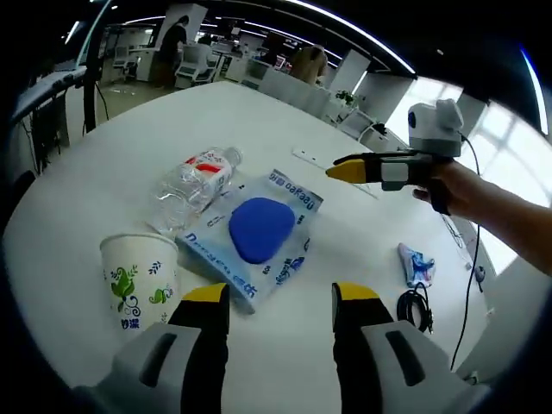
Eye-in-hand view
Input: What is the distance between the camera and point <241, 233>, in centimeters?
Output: Around 20.9 cm.
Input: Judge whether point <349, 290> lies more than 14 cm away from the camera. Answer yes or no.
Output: No.
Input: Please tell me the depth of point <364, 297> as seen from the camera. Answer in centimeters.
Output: Around 8.5 cm.
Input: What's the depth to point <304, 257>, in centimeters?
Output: Around 22.9 cm.
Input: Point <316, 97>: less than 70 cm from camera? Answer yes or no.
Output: No.
